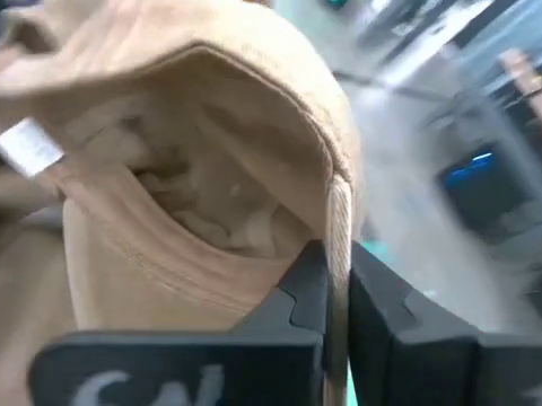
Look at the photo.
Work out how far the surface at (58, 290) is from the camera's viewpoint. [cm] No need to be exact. About 26 cm.
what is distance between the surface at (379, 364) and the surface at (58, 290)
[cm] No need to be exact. About 26 cm.
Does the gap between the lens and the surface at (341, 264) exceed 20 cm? No.
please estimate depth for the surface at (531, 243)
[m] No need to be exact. About 2.81 m.
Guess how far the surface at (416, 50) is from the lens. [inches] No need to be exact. About 141 in.
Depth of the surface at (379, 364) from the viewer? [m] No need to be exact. About 0.07 m.
